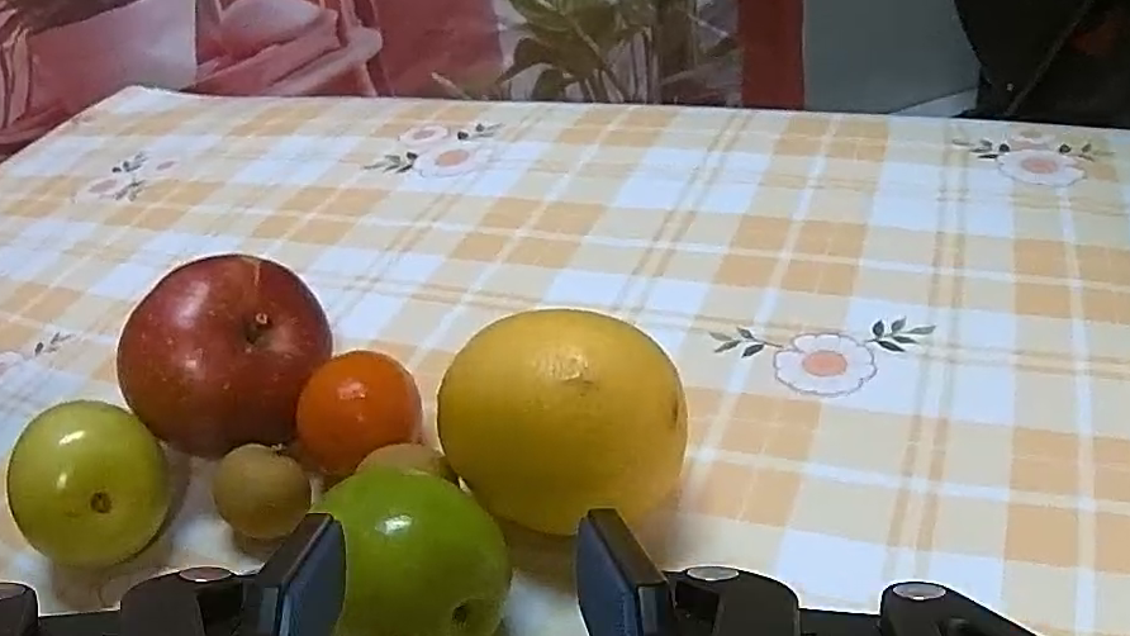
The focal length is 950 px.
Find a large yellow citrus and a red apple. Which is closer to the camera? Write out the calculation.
Large yellow citrus: pixel (563, 411), depth ~ 20.4 cm
Red apple: pixel (218, 354), depth ~ 25.6 cm
Depths: 20.4 < 25.6
Answer: large yellow citrus
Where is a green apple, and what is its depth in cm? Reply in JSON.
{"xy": [428, 560], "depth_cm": 18.9}
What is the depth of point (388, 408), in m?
0.254
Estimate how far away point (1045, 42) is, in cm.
110.1
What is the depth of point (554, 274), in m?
0.340
